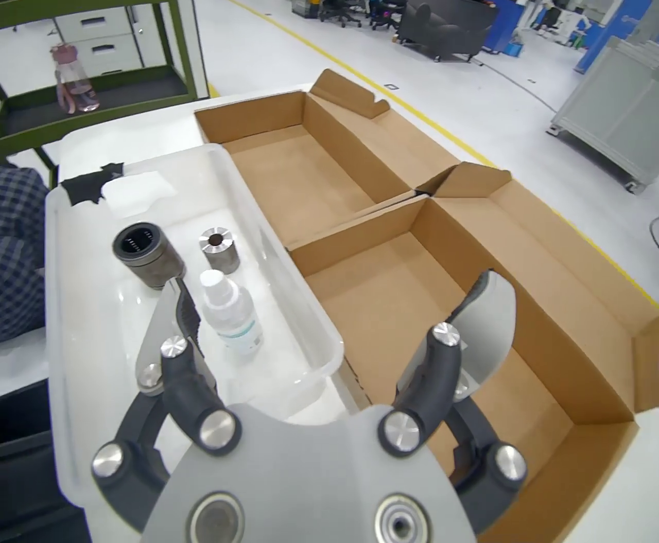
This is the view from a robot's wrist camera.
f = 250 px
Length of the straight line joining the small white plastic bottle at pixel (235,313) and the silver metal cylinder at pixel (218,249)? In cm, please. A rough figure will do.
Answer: 12 centimetres
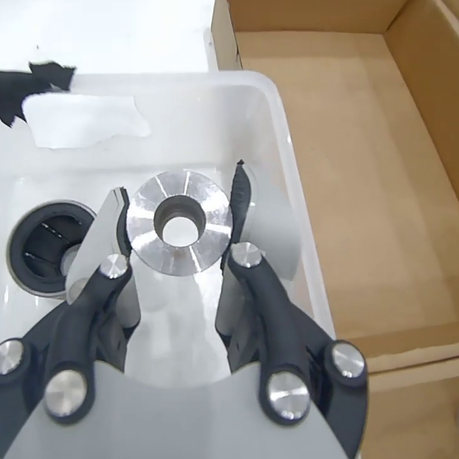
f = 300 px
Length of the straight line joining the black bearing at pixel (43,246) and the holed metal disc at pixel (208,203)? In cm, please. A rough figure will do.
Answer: 12 centimetres
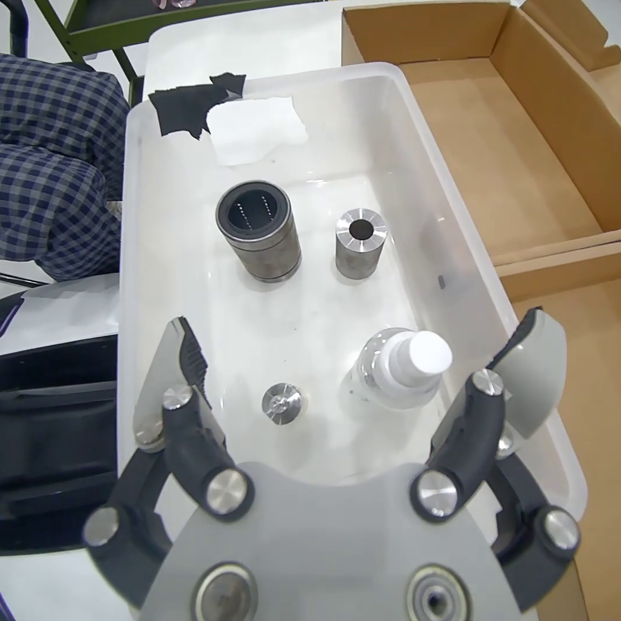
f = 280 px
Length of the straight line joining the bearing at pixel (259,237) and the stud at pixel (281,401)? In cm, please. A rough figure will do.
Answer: 11 centimetres
